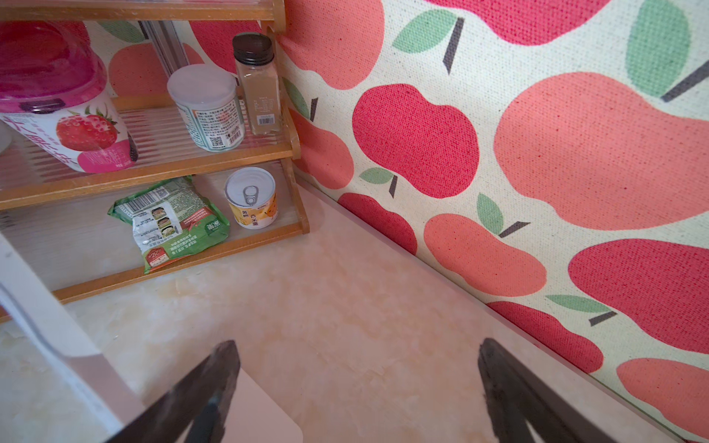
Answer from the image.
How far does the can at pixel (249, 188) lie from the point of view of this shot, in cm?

~39.4 cm.

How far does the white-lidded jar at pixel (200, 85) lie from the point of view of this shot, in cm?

~28.0 cm.

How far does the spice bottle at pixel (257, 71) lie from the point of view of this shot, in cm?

~28.5 cm.

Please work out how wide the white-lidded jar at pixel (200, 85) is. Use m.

~0.067 m.

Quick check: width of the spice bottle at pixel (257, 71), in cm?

~4.2 cm.

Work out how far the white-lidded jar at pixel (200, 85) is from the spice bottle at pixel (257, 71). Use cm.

~6.5 cm.

